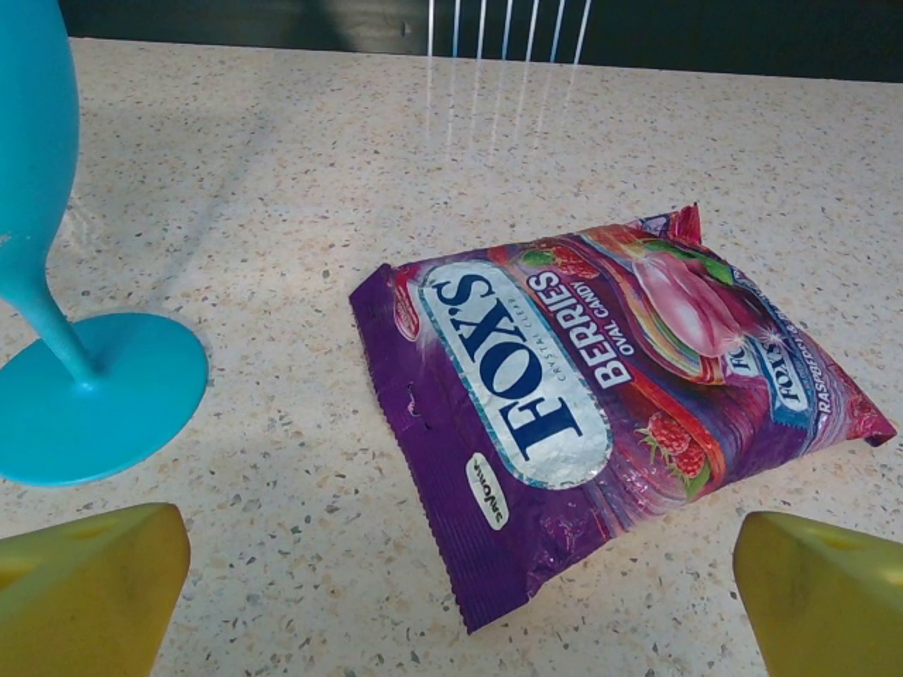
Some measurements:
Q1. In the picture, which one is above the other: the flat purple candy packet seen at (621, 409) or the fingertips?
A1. The flat purple candy packet seen at (621, 409).

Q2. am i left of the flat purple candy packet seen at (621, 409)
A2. Yes.

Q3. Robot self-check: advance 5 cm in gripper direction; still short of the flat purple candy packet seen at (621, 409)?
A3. Yes.

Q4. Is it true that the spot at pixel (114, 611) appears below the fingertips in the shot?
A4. Yes.

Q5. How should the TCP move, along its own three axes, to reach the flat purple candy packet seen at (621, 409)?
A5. Right by 4.9 cm; down by 2.3 cm; forward by 7.3 cm.

